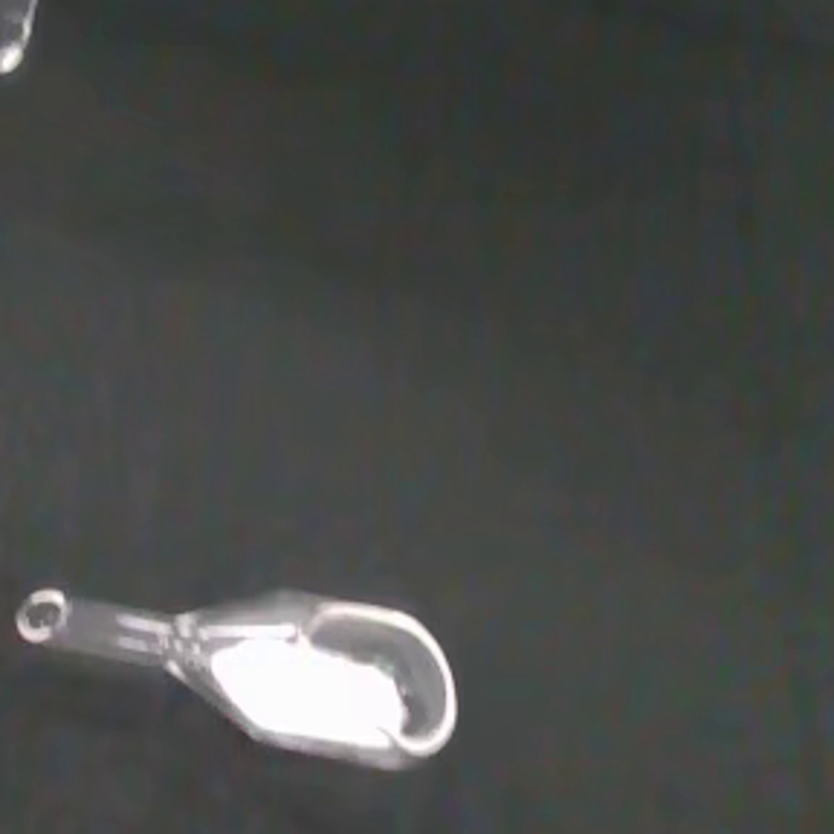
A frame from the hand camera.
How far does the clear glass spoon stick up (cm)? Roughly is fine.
2 centimeters
